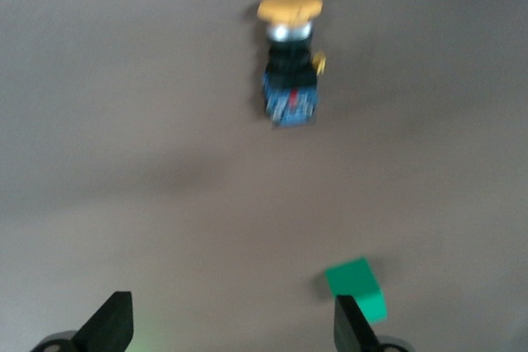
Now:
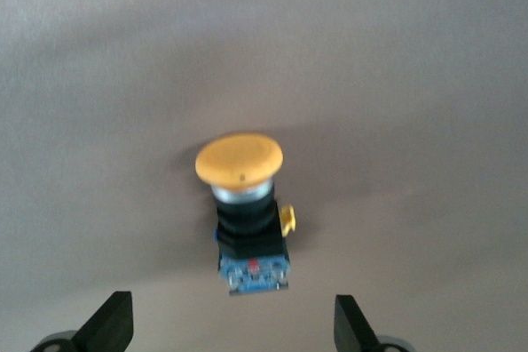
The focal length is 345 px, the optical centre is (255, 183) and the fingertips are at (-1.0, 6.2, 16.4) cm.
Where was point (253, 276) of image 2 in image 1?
[291, 110]
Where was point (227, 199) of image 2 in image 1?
[279, 38]
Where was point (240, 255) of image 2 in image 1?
[285, 85]
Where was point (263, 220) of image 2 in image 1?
[304, 58]
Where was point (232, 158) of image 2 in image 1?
[288, 1]
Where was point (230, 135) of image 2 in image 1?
out of view
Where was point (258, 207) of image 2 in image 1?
[302, 46]
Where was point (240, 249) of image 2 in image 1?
[285, 81]
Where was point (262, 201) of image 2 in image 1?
[304, 41]
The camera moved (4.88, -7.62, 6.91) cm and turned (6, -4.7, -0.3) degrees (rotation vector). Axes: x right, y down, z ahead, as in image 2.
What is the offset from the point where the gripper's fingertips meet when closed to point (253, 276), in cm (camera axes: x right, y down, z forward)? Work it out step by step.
Same point in image 1: (291, 110)
Lens distortion: small
With the camera's turn undone = (291, 110) rotated by (-6, 4.7, 0.3) degrees = (319, 147)
Shift in y = 147 − 276 = -129 px
Pixels from centre = 147 − 183 = -36 px
Depth = (focal length × move down − pixels from centre × move ahead) ÷ shift = (345 × (-7.62) − (-36) × 6.91) ÷ (-129) = (-2628.9 − (-248.76)) ÷ (-129) = -2380.14 ÷ (-129) = 18.5 cm
Right of the camera = (x − centre x) × depth ÷ focal length = (253 − 255) × 18.5 ÷ 345 = -0.1 cm
Down from the camera = (y − centre y) × depth ÷ focal length = (276 − 183) × 18.5 ÷ 345 = 5.0 cm
Offset = (right, down, depth) − fingertips = (-0.1, 5.0, 18.5) − (-1.0, 6.2, 16.4) = (0.9, -1.2, 2.1) cm
Between the fingers? no
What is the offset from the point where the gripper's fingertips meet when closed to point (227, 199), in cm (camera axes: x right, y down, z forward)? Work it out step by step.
Same point in image 1: (279, 38)
Lens distortion: small
With the camera's turn undone = (279, 38) rotated by (-6, 4.7, 0.3) degrees = (307, 78)
Shift in y = 78 − 199 = -121 px
Pixels from centre = 78 − 183 = -105 px
Depth = (focal length × move down − pixels from centre × move ahead) ÷ shift = (345 × (-7.62) − (-105) × 6.91) ÷ (-121) = (-2628.9 − (-725.55)) ÷ (-121) = -1903.35 ÷ (-121) = 15.7 cm
Right of the camera = (x − centre x) × depth ÷ focal length = (227 − 255) × 15.7 ÷ 345 = -1.3 cm
Down from the camera = (y − centre y) × depth ÷ focal length = (199 − 183) × 15.7 ÷ 345 = 0.7 cm
Offset = (right, down, depth) − fingertips = (-1.3, 0.7, 15.7) − (-1.0, 6.2, 16.4) = (-0.3, -5.5, -0.7) cm
Between the fingers? no
